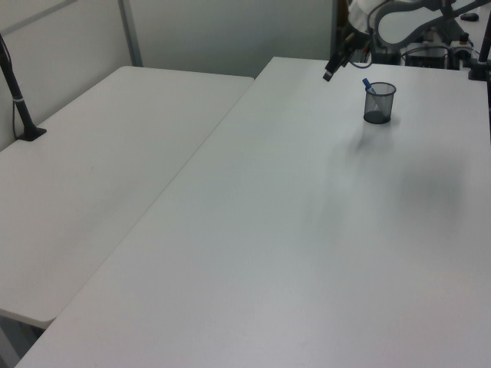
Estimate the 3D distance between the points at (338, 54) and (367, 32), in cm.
8.5
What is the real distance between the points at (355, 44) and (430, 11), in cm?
25.3
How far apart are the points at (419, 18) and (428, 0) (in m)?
0.04
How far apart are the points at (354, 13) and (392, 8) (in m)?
0.15
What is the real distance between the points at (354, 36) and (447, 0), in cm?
27.5
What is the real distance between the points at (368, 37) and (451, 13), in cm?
25.9
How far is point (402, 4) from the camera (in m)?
0.98
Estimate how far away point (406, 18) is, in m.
0.98
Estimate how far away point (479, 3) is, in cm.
90.5
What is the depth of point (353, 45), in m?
1.19
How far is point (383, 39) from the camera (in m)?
1.03
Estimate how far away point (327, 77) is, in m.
1.26
